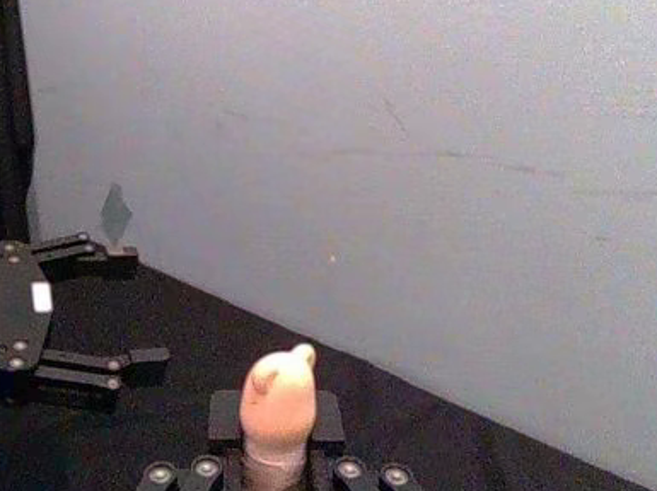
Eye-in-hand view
Which sits further from the lens, the surface at x=188, y=432 or the handle at x=279, y=425?
surface at x=188, y=432
Check: the surface at x=628, y=207 nearer than 18cm to camera? Answer yes or no.
no
Range to the surface at x=587, y=266? (Unit: cm) Number only.
43.1
Find the distance between the surface at x=625, y=80 and the camera. (Unit: cm) Number only.
39.3
checking depth order, the surface at x=480, y=302 or the surface at x=630, y=222 nearer the camera?
surface at x=630, y=222
Guess how far the surface at x=326, y=154 is from the lens. (Unit: cm) Number only.
54.6
